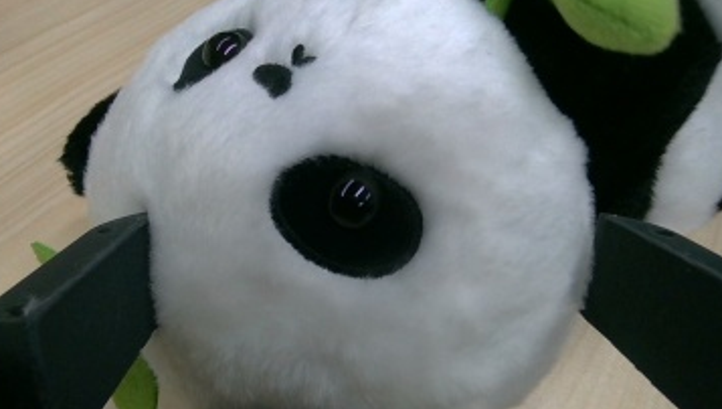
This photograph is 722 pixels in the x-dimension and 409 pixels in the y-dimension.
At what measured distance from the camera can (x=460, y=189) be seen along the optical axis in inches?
2.82

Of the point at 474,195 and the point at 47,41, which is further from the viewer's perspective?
the point at 47,41

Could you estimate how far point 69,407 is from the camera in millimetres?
58

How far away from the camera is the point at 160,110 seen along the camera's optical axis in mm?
80

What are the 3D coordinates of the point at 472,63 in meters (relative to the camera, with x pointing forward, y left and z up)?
(0.072, -0.018, 0.023)

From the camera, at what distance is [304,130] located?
2.78 inches

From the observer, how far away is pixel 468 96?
0.071m

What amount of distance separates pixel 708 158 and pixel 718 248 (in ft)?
0.376

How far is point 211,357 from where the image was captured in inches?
3.08

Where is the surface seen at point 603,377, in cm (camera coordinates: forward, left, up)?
(16.0, -8.5, -6.1)

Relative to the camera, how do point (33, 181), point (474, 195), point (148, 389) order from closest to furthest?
point (474, 195), point (148, 389), point (33, 181)

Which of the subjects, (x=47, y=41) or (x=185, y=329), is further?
(x=47, y=41)

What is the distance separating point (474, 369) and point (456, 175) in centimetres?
3.3

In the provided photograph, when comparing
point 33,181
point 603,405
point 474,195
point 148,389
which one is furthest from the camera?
point 33,181

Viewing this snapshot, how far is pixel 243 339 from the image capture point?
2.99 inches

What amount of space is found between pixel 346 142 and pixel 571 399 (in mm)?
136

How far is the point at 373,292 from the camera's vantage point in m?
0.073

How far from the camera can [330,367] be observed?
7.5cm

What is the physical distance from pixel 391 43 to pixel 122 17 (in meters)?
0.247

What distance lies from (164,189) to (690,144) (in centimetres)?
11.5

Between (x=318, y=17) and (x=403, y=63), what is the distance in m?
0.019

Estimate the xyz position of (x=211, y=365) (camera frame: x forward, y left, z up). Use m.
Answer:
(0.079, 0.027, -0.029)

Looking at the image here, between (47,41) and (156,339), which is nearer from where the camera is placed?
(156,339)
